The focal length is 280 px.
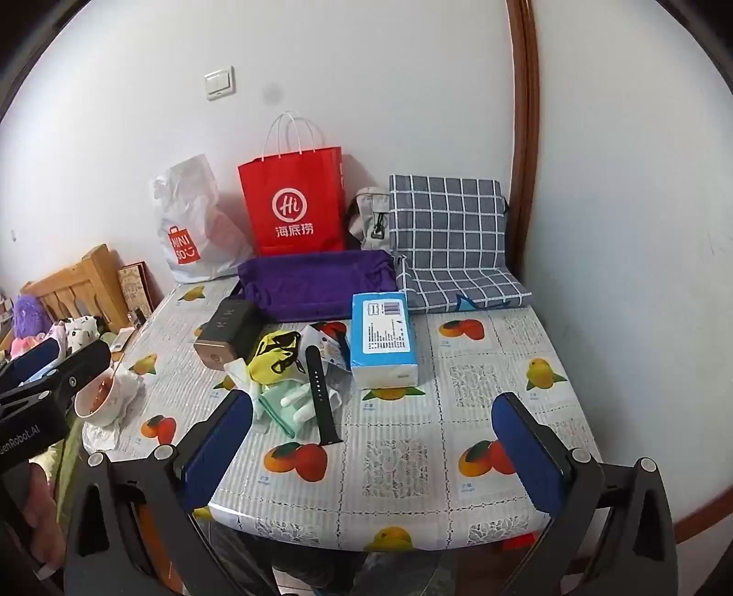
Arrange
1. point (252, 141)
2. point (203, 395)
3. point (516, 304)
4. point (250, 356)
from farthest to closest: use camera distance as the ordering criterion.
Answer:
1. point (252, 141)
2. point (516, 304)
3. point (250, 356)
4. point (203, 395)

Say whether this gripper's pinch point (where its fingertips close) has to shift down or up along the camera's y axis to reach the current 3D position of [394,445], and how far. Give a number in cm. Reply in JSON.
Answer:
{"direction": "down", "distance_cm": 13.0}

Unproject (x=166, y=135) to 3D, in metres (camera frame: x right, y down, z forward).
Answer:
(-0.608, -0.523, 0.539)

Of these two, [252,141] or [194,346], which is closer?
[194,346]

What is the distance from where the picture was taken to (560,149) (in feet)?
1.542

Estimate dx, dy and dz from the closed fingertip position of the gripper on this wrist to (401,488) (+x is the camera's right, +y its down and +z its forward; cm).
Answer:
(3.2, 16.8, 15.1)

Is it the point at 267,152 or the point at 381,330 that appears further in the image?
the point at 267,152

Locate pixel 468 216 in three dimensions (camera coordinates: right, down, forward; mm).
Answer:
(214, -215, 581)

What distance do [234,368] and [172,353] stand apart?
0.750ft

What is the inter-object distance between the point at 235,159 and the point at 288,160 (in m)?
0.222

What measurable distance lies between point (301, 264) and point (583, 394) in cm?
72.7

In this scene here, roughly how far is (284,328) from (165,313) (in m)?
0.359

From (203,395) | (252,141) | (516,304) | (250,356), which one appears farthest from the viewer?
(252,141)

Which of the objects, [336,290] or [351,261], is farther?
[351,261]

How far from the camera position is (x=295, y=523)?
245mm

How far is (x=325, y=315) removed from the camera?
505 mm

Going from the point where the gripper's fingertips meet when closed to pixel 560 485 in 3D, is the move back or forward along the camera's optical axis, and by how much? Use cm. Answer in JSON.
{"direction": "back", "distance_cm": 7.5}

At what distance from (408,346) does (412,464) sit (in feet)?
0.520

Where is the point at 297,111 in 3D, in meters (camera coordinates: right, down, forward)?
(-0.191, -0.507, 0.562)

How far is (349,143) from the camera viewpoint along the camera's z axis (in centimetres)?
62.8

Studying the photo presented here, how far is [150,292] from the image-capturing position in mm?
867

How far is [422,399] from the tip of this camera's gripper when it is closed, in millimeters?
272

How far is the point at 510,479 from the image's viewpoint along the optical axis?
27.0 centimetres

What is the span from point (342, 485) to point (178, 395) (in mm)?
314

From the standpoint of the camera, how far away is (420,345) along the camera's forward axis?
0.458m

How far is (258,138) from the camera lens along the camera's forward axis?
59.6 centimetres

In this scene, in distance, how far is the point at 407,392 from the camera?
389mm
